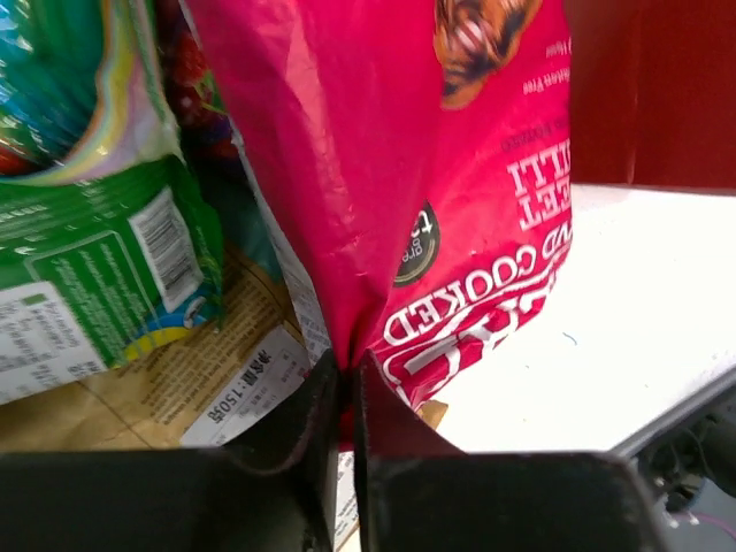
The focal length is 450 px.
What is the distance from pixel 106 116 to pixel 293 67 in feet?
0.156

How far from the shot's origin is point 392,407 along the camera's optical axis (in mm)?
93

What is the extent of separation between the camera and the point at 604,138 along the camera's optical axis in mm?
208

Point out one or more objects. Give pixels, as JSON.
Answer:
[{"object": "pink packet", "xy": [426, 173]}]

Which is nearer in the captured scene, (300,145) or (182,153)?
(300,145)

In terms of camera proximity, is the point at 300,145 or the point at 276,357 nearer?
the point at 300,145

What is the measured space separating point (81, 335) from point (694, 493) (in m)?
0.578

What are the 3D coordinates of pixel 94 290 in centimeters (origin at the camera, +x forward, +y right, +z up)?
(11.6, -7.3, -0.3)

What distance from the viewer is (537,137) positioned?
166 mm

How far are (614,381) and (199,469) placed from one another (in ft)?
1.349

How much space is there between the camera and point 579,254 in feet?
1.018

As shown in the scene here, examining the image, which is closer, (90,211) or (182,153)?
(90,211)

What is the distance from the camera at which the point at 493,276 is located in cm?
17.1

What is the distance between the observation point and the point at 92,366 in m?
0.126

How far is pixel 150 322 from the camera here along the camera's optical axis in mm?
134

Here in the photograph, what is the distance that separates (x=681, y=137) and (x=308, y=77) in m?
0.166

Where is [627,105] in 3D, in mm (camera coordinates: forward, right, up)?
(196, 111, 77)

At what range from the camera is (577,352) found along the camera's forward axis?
33.8 cm
